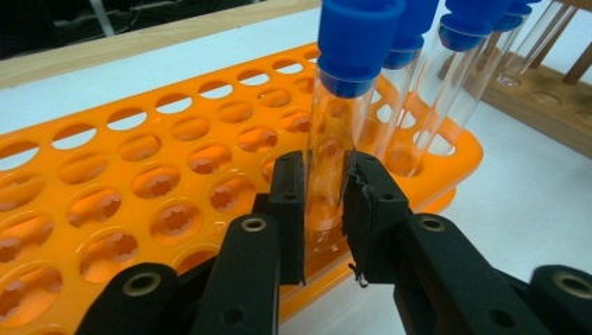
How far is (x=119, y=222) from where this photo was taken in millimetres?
105

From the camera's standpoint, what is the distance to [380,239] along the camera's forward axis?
0.076 metres

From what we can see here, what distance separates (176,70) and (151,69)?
22mm

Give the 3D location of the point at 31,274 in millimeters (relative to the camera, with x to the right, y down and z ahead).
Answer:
(-83, 34, 95)

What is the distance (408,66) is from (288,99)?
0.086 m

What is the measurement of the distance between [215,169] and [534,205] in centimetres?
18.0

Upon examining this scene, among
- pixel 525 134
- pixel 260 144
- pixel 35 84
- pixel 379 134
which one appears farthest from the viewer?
pixel 35 84

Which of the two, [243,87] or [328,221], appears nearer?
[328,221]

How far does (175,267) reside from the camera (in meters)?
0.095

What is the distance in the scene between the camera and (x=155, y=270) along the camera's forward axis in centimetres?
6.1

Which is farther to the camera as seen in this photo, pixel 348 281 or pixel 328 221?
pixel 348 281

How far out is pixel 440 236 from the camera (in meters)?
0.065

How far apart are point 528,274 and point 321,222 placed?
12.5 cm

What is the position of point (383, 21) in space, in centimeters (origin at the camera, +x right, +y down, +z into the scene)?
(1.5, -2.4, 5.0)

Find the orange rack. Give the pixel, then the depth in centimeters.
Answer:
(140, 182), 11.9 centimeters

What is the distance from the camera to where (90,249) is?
0.099m

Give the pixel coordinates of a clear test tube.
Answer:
(334, 150)

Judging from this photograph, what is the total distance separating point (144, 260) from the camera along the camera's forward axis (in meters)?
0.096

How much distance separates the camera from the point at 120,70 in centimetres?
25.5
